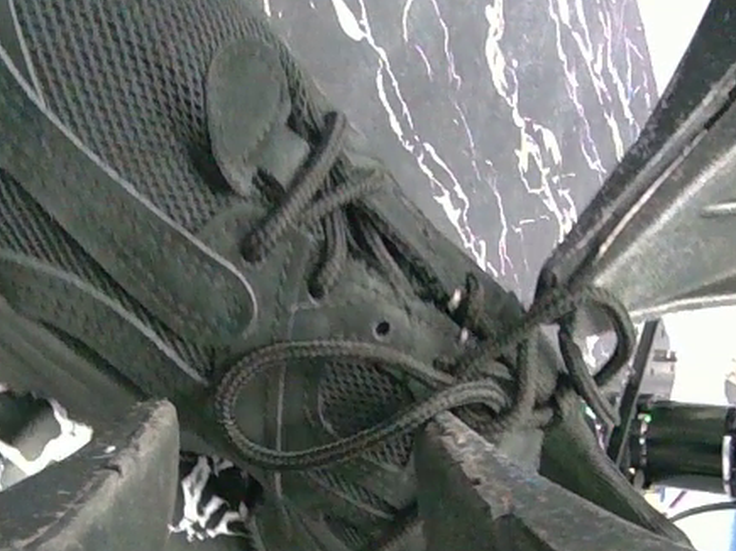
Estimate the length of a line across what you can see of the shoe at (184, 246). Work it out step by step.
Real size ≈ 9.0 cm
Edge pixels: (22, 387), (339, 112)
Size in the image = √((339 − 22)² + (387 − 112)²) = 420 px
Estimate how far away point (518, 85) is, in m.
0.39
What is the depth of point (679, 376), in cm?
64.7
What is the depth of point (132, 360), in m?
0.14
